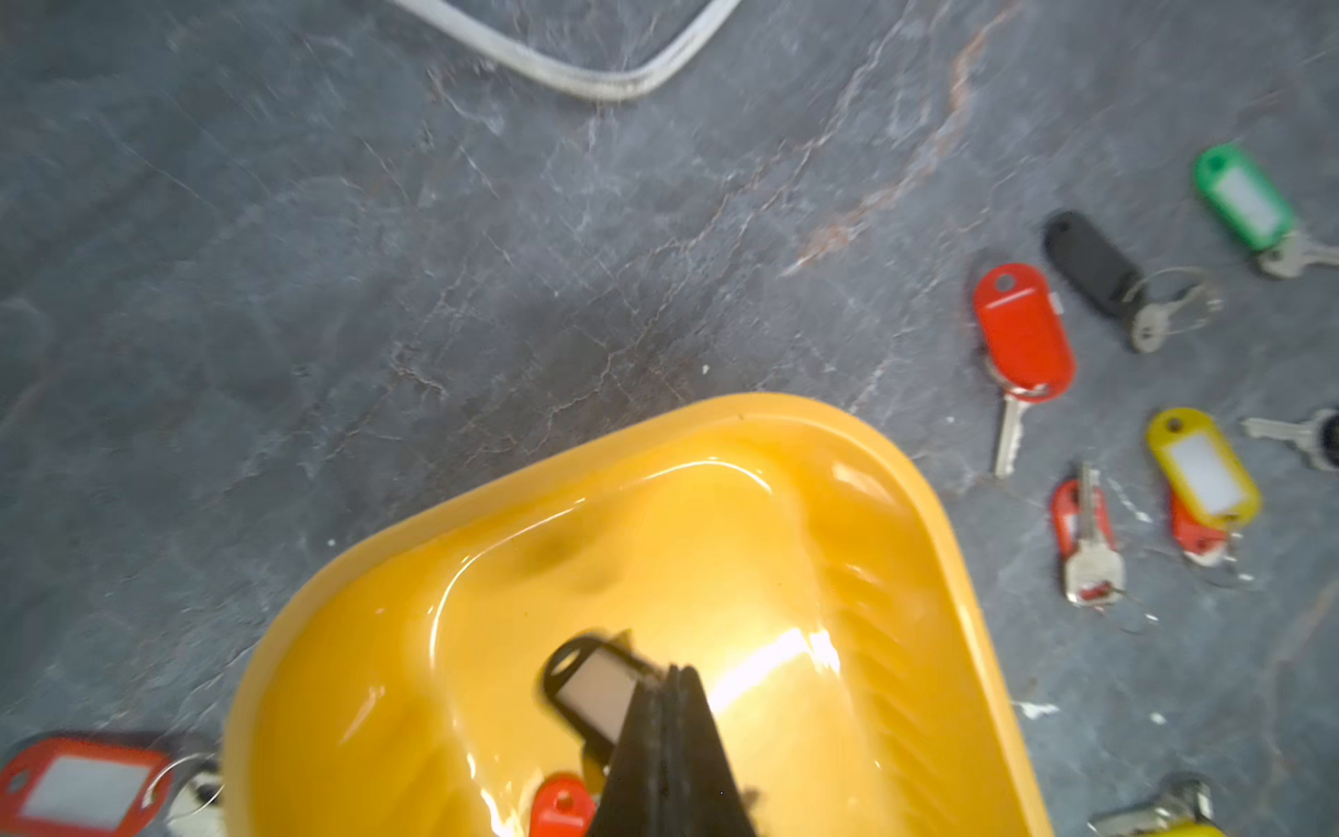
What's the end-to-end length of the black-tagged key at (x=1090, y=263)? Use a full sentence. Judging from the image, the black-tagged key at (x=1090, y=263) is about 50 millimetres long.
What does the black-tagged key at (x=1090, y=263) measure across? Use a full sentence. From the image, the width of the black-tagged key at (x=1090, y=263) is estimated at 22 millimetres.
